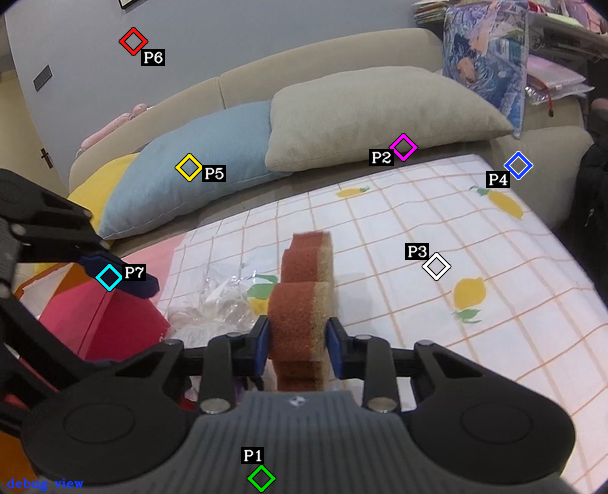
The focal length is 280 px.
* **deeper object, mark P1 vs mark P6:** Mark P6.
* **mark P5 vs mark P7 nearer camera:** Mark P7.
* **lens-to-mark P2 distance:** 42.3 centimeters.
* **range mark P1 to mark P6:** 162.1 centimeters.
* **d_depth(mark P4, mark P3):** 19.2 centimeters.
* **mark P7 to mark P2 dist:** 44.3 centimeters.
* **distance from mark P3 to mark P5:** 44.2 centimeters.
